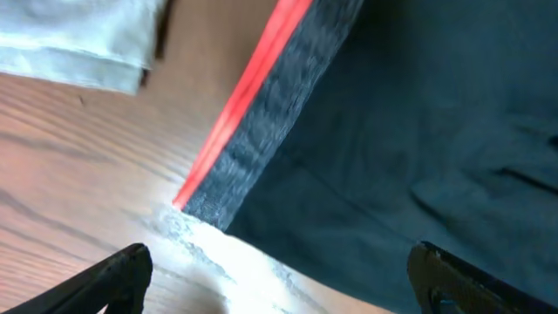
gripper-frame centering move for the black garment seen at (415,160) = Right: 11.5 centimeters, down: 3.6 centimeters
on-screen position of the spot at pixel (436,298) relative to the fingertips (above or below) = Below
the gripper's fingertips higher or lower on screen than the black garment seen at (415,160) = Lower
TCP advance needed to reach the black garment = 14.6 centimeters
